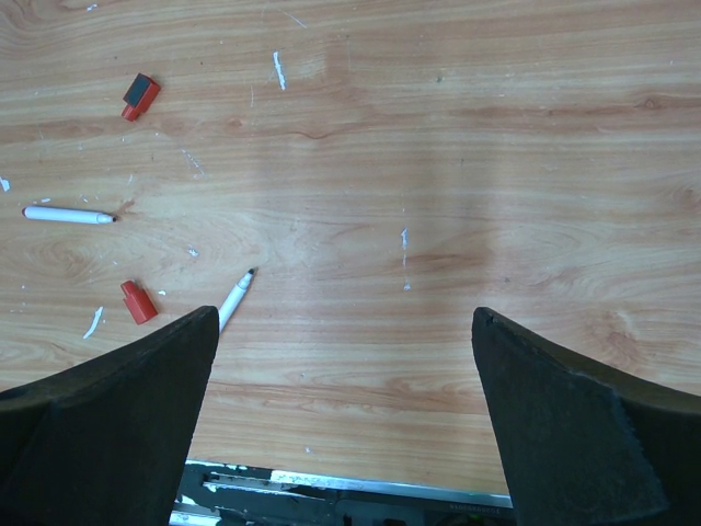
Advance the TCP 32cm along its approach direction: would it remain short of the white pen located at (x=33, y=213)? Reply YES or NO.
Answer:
NO.
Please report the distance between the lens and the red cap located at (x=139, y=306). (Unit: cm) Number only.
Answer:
32.4
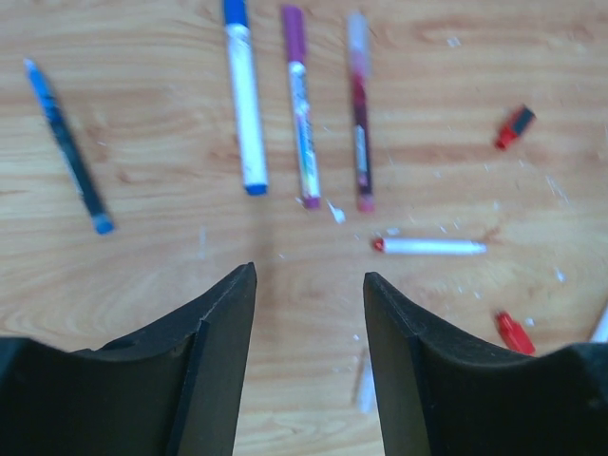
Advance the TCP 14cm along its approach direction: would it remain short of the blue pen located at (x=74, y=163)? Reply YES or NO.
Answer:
NO.
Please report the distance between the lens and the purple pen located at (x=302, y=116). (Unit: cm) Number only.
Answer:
25.1
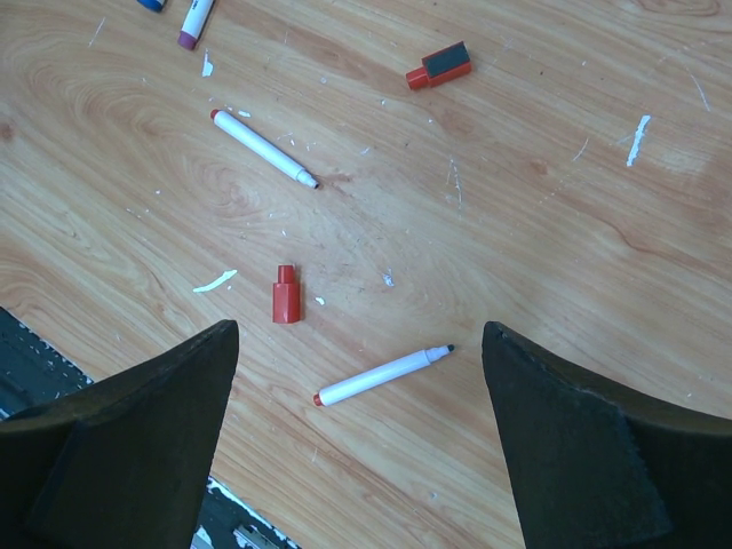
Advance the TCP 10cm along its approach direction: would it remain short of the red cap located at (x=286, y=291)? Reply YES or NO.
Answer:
NO.
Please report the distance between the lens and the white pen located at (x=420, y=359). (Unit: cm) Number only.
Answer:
24.1
